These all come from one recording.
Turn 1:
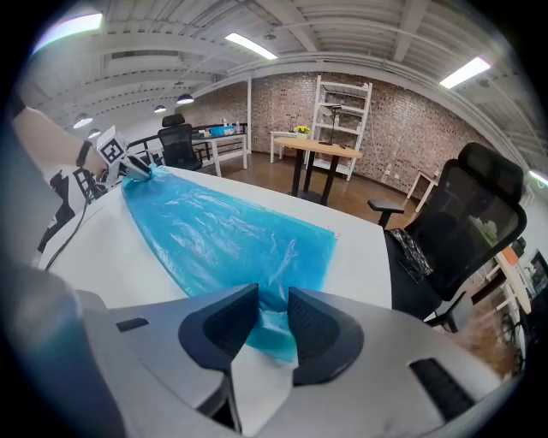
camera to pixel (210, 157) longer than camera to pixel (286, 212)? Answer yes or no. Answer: Yes
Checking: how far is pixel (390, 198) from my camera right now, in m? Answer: Around 2.07 m
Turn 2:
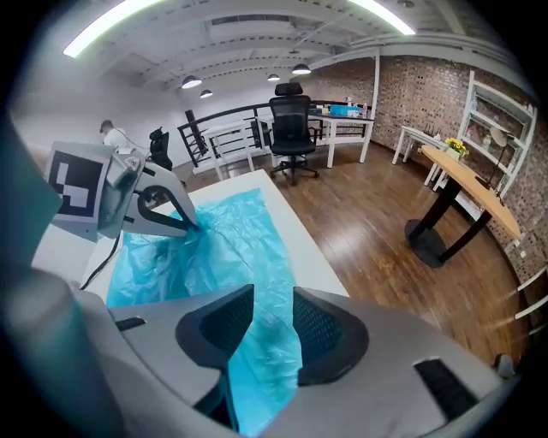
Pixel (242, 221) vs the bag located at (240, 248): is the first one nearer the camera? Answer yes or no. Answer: No
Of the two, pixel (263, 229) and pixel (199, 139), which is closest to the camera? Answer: Pixel (263, 229)
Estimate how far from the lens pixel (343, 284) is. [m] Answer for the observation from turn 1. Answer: Around 0.12 m
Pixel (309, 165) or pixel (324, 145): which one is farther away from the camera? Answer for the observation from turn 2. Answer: Pixel (324, 145)
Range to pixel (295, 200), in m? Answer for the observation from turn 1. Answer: Around 0.24 m
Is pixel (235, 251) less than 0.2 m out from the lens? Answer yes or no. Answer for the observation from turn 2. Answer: Yes
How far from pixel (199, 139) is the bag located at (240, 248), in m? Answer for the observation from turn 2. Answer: Around 3.47 m
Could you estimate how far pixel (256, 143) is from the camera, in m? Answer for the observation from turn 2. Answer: Around 2.44 m
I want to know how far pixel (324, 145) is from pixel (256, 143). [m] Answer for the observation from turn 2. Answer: Around 1.52 m
